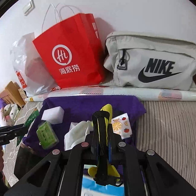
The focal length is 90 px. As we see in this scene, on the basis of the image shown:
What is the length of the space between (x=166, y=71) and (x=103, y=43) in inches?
10.37

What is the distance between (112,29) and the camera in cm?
28.8

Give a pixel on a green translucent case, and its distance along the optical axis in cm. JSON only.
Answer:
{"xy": [47, 134], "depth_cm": 22.1}

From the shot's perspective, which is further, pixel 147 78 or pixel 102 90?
pixel 102 90

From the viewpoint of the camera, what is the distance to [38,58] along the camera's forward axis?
0.35m

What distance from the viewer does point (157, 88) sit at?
0.767 feet

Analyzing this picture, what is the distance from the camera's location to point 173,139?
0.15 meters

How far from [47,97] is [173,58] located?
0.47m

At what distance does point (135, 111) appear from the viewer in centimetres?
20.5

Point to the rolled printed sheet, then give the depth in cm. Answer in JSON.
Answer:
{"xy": [147, 92], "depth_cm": 23.7}

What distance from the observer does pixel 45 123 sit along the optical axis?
0.24 m

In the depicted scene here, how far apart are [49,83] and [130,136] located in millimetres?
414

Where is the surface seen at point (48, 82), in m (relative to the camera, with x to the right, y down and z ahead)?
(-0.245, -0.077, 0.403)

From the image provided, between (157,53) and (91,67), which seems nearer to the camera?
(157,53)

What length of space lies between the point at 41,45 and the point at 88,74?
0.23 meters

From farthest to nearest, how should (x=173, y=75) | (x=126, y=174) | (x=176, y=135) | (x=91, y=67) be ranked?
(x=91, y=67), (x=173, y=75), (x=176, y=135), (x=126, y=174)

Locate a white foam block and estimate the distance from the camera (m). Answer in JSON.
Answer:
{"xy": [53, 115], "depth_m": 0.268}

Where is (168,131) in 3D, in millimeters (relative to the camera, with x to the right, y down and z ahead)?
(179, 82, 173)

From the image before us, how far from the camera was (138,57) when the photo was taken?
222mm

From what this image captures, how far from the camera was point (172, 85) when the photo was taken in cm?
20.9

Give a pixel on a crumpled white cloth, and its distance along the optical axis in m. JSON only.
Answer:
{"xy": [77, 133], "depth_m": 0.166}

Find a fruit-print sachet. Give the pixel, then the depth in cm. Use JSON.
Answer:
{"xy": [121, 126], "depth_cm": 20.5}
